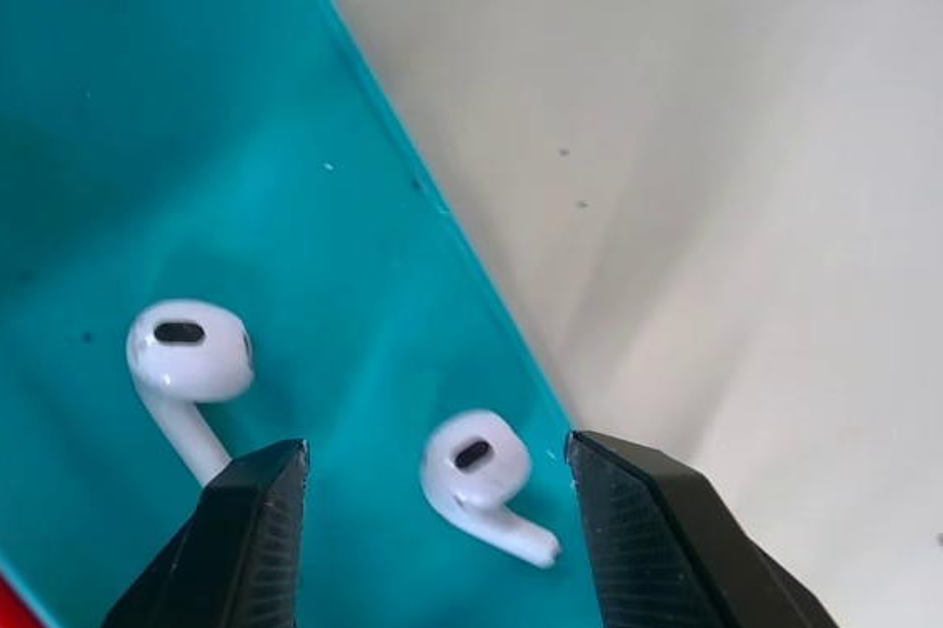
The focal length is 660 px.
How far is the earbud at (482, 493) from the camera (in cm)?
12.1
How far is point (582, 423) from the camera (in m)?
0.13
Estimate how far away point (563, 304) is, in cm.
12.4
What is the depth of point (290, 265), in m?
0.11
